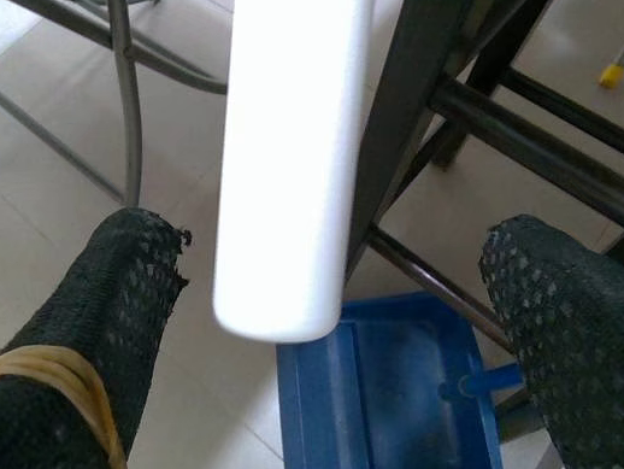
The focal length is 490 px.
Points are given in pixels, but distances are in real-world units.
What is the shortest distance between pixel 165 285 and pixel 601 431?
71 mm

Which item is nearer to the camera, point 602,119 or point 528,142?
point 528,142

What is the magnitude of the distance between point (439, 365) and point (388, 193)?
17.05 inches

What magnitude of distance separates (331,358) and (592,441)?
2.407ft

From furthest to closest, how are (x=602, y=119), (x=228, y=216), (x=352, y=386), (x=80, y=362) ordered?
(x=352, y=386) → (x=602, y=119) → (x=228, y=216) → (x=80, y=362)

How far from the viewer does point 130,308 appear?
0.234 feet

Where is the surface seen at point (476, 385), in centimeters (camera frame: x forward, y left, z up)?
(55.4, -18.1, -16.6)

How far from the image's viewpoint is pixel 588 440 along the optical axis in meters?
0.071

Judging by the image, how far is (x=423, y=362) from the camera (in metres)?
0.782

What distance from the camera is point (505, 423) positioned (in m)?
0.586

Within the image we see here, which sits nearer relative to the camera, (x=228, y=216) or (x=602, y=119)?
(x=228, y=216)

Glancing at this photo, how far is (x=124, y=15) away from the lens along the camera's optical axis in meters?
0.532

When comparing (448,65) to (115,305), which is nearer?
(115,305)

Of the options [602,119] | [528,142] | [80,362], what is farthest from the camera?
[602,119]

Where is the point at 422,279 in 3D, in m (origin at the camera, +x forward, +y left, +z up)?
(0.519, -0.115, -0.046)

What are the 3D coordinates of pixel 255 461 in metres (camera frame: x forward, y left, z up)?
(0.731, 0.084, -0.336)

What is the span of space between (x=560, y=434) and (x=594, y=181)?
0.241 metres

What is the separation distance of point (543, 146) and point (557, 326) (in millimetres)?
239

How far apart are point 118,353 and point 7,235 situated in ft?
3.117

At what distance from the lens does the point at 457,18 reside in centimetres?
25.5

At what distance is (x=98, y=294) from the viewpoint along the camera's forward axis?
0.067 m

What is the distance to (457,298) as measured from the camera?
500 mm

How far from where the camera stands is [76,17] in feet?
1.681
